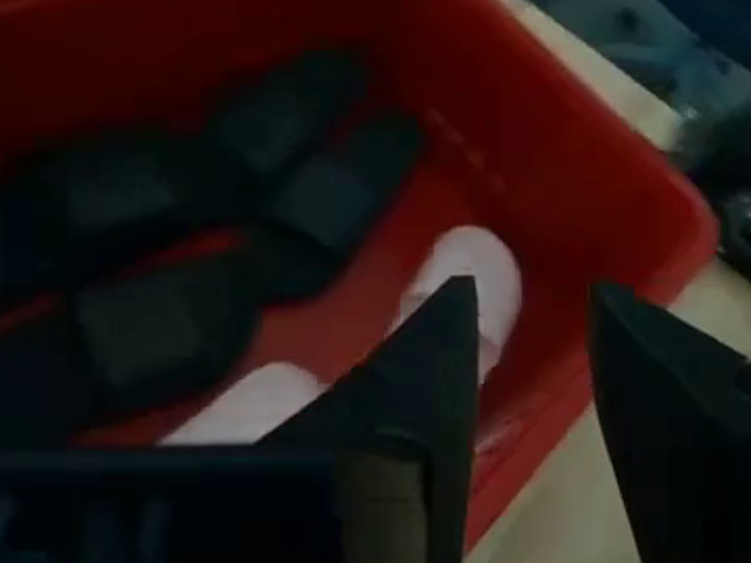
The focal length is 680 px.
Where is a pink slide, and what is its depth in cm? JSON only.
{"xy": [280, 388], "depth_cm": 51.6}
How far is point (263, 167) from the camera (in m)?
0.595
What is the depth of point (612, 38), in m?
2.636
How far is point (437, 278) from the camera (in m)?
0.623
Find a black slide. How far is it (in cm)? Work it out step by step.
Position in the image: (107, 199)
Edge pixels: (89, 139), (135, 260)
Apparent span = √((135 − 89)² + (260 − 139)²) = 129 px
Physical span ≈ 9.9 cm
Distance from the camera = focal length × physical span / apparent span = 680 × 9.9 / 129 = 52.2 cm
